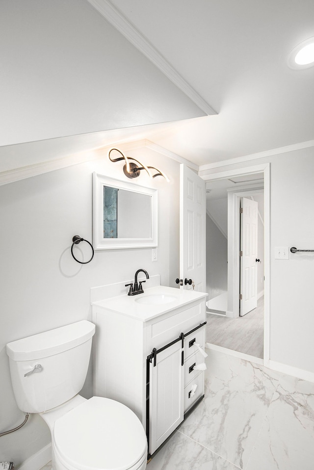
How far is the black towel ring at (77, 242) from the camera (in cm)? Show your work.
Endpoints: (82, 237), (82, 264)
True size ~ 17.3 cm
Size in pixels = 264 - 237 = 27 px
Focal length ~ 240 px
Depth = focal length * true size / size in pixels = 240 * 17.3 / 27 = 153.8 cm
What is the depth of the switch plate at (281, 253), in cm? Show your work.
Endpoints: (274, 252), (289, 252)
True size ~ 14.9 cm
Size in pixels = 289 - 274 = 15 px
Depth = focal length * true size / size in pixels = 240 * 14.9 / 15 = 238.4 cm
